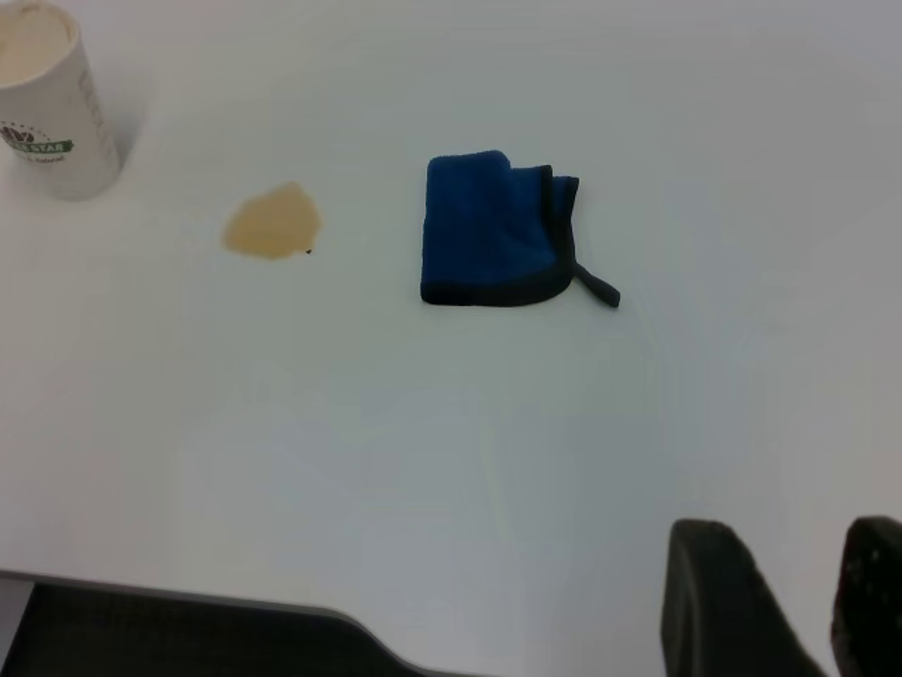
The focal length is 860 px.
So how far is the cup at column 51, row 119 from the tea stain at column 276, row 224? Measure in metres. About 0.157 meters, straight-line.
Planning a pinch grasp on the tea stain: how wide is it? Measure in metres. 0.068 meters, roughly.
